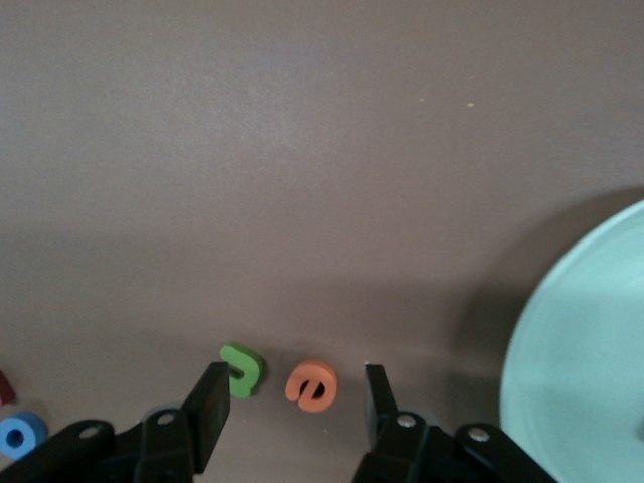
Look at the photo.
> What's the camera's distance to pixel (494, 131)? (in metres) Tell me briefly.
Its depth is about 0.189 m.
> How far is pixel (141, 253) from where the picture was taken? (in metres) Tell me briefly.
I'd say 0.211 m.
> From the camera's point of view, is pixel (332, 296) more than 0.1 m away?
Yep
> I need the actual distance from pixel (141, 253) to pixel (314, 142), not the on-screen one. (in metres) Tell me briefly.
That's roughly 0.111 m.
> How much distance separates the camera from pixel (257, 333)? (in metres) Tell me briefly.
The depth is 0.209 m.
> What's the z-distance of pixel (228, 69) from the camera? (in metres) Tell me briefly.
About 0.199 m.
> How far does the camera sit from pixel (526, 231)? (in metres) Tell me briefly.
Somewhere near 0.191 m.
